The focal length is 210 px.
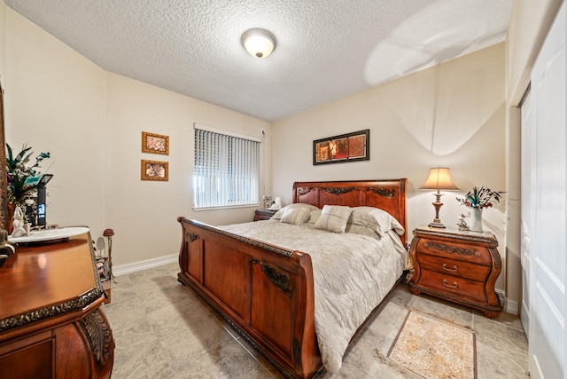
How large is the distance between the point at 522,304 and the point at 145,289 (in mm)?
3888

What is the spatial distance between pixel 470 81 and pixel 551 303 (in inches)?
94.8

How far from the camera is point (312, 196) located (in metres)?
3.86

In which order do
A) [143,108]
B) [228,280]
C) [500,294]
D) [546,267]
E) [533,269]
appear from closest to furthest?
[546,267] < [533,269] < [228,280] < [500,294] < [143,108]

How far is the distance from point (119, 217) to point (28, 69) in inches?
71.9

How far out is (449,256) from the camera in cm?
218

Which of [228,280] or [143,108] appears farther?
[143,108]

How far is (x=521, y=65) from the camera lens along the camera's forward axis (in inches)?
60.9

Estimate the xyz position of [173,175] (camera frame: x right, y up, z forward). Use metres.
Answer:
(-1.83, 0.24, 3.49)

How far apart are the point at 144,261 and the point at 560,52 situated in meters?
4.37

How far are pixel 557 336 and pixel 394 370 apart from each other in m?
0.88

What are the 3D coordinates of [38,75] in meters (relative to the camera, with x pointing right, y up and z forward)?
(-2.51, 1.17, 2.15)

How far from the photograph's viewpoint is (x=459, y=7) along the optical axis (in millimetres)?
1815

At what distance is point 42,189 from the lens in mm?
1694

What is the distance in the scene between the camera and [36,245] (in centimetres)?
127

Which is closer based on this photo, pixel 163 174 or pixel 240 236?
pixel 240 236

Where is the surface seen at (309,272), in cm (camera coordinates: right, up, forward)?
(16, -49, 126)

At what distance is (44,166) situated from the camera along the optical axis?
88.1 inches

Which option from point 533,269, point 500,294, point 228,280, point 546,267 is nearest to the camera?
point 546,267

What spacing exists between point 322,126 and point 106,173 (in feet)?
11.3

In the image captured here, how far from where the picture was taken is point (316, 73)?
111 inches

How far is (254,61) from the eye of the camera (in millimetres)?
2590

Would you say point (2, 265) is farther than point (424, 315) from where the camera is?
No
